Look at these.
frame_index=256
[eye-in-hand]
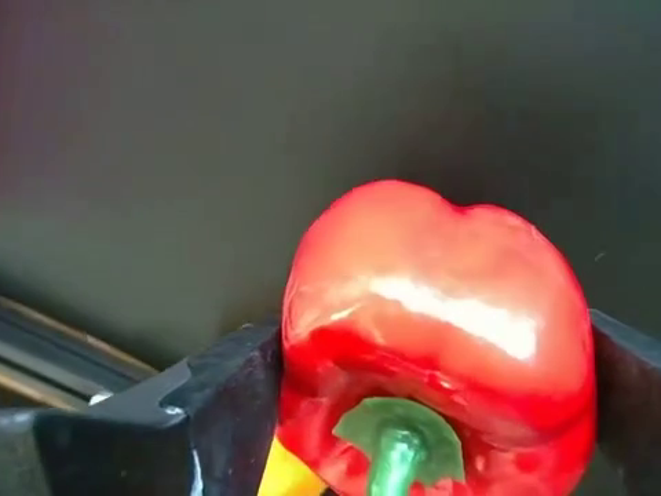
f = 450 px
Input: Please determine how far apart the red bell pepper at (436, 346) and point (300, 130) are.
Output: Just about 11 cm.
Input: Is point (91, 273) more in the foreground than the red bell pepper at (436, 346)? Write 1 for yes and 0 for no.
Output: 0
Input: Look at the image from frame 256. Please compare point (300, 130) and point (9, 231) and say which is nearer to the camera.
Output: Point (300, 130) is nearer the lens.
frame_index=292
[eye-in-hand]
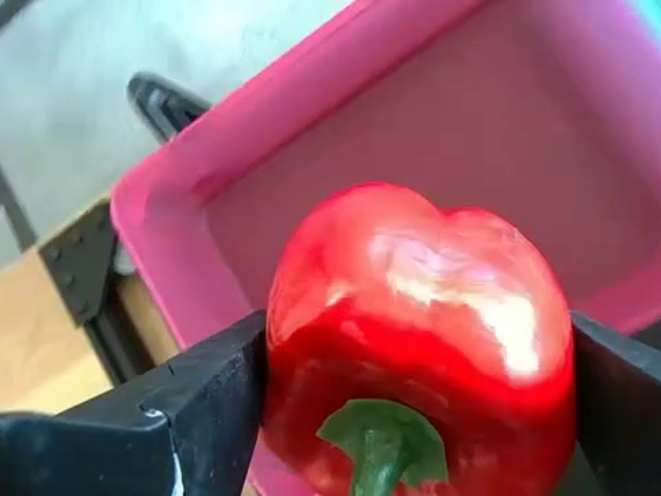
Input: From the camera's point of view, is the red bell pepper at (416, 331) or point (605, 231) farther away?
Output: It would be point (605, 231).
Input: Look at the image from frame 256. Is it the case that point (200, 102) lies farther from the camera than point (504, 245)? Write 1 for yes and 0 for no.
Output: 1
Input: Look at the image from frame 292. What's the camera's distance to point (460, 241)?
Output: 8 cm, roughly.
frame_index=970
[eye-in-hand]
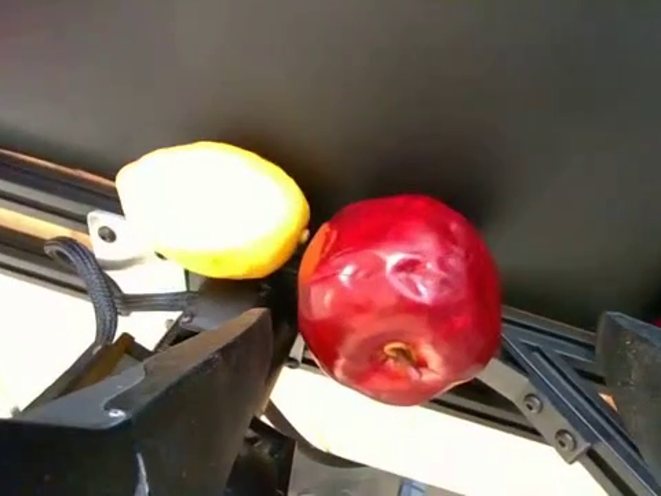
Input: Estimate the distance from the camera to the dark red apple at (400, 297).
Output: 12 cm from the camera.
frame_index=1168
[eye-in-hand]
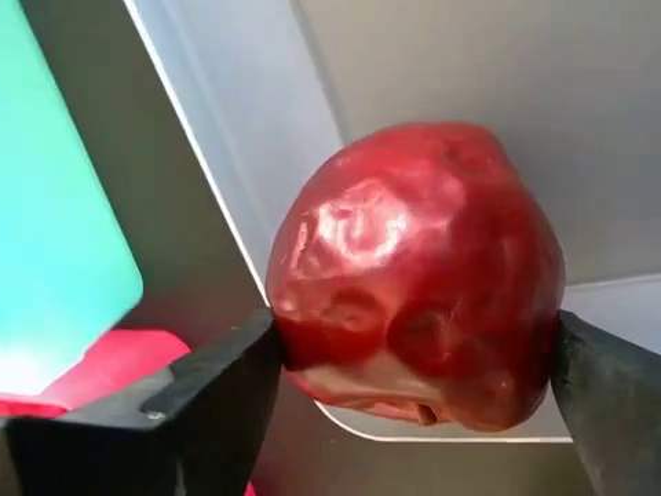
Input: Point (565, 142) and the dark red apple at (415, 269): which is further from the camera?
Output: My answer is point (565, 142).
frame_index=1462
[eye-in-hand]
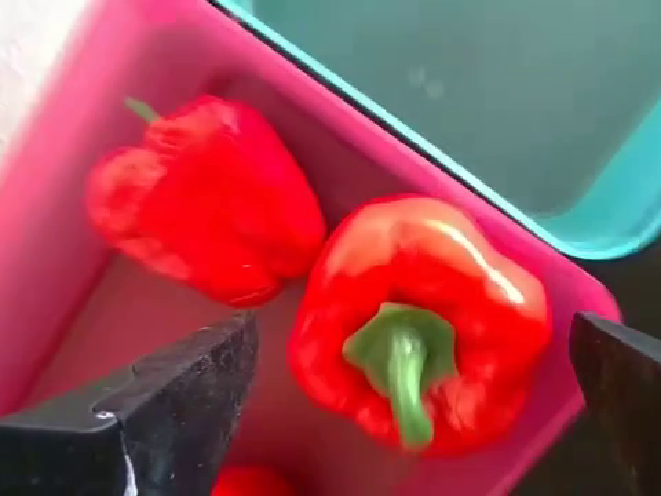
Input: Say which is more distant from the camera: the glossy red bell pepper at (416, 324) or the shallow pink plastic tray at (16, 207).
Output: The farther one is the shallow pink plastic tray.
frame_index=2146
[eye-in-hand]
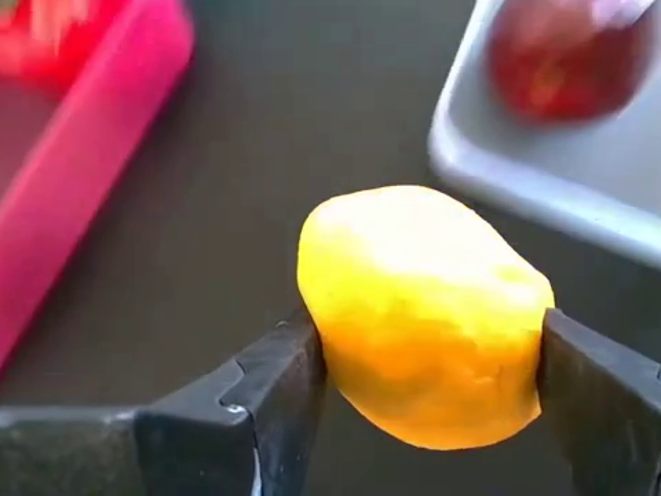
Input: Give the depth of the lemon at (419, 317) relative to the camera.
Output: Estimated at 9 cm.
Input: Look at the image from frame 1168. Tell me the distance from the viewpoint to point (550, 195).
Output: It's roughly 13 cm from the lens.
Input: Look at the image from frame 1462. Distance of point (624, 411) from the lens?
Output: 8 cm or so.
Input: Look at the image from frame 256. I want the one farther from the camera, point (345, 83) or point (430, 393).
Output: Probably point (345, 83).
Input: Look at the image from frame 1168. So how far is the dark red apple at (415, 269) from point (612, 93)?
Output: Just about 8 cm.
